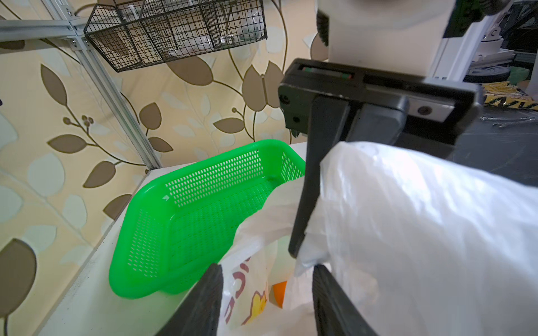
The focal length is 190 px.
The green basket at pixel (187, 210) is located 44.1 cm from the end effector's fingertips.
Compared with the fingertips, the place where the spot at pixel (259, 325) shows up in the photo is lower.
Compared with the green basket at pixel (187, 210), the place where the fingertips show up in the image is lower.
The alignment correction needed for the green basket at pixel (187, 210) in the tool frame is 20.6 cm to the left and 22.2 cm down.
